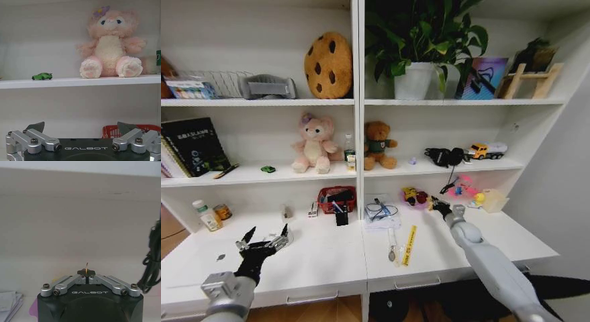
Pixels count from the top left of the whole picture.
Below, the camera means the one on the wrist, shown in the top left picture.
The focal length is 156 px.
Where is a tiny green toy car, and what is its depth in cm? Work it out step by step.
Pixel: (41, 76)
Opposite edges: (32, 76), (52, 76)
Size in pixels = 52 - 32 = 20 px
True size ≈ 7.5 cm
Depth = focal length · true size / size in pixels = 156 · 7.5 / 20 = 58.5 cm
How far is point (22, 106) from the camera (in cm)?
73.8
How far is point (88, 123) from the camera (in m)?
0.726
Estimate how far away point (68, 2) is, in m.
0.661
